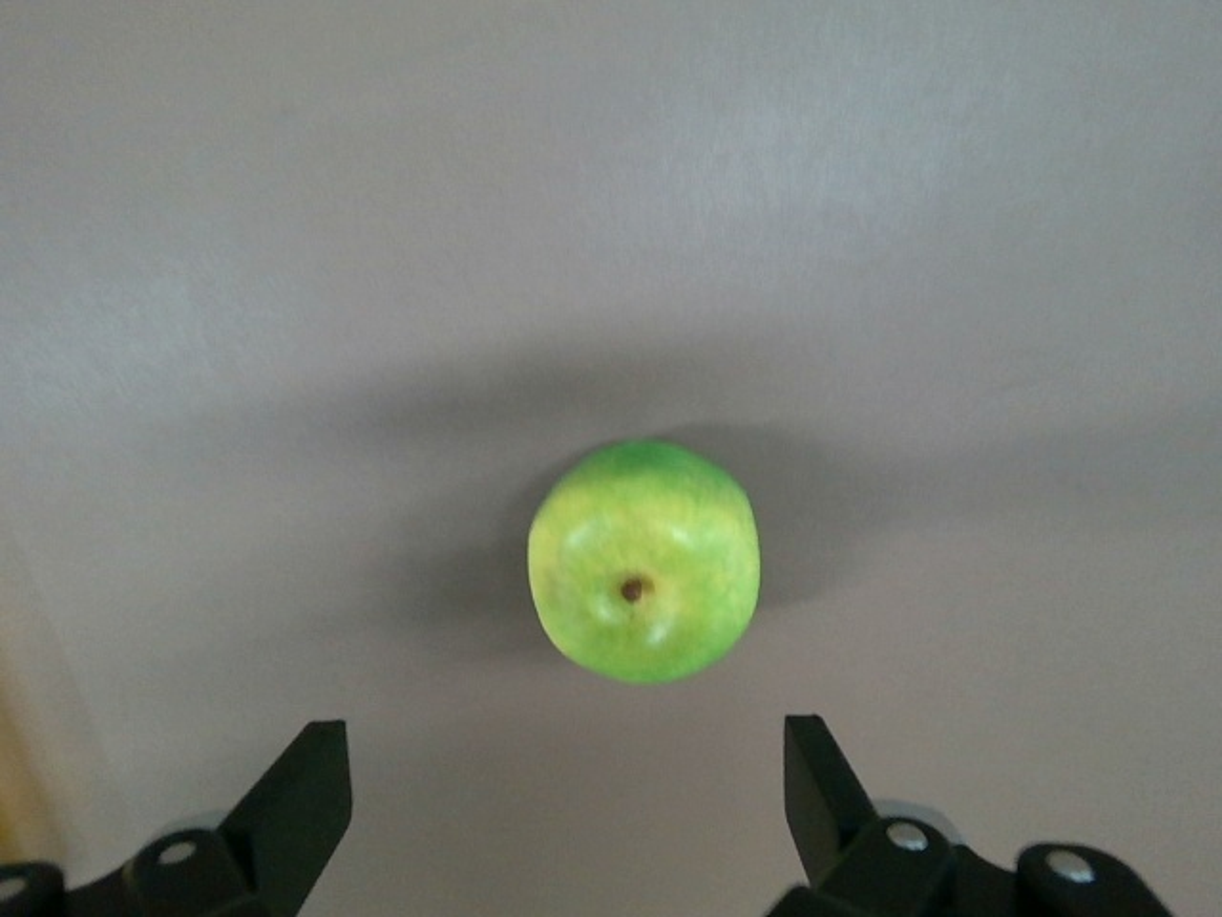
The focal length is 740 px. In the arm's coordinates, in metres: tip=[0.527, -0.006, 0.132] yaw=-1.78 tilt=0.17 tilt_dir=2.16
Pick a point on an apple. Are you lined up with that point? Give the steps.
Apple: pixel (646, 560)
Going straight down, the gripper lands at: (606, 597)
Gap right in the image: about 0.013 m
Gap up in the image: about 0.013 m
Image right, in the arm's axes = (cos(yaw), sin(yaw)) = (cos(-1.78), sin(-1.78)) = (-0.208, -0.978)
Image up, in the arm's axes = (-sin(yaw), cos(yaw)) = (0.978, -0.208)
Move = gap right * image right + gap up * image up = 0.013 * (-0.208, -0.978) + 0.013 * (0.978, -0.208) = (0.010, -0.015) m
Goal = tip + move = (0.527, -0.006) + (0.010, -0.015) = (0.537, -0.021) m
Length of the move = sqrt(0.010^2 + (-0.015)^2) = 0.018 m
Lined up (within 0.02 m)? 0.018 < 0.02, so yes
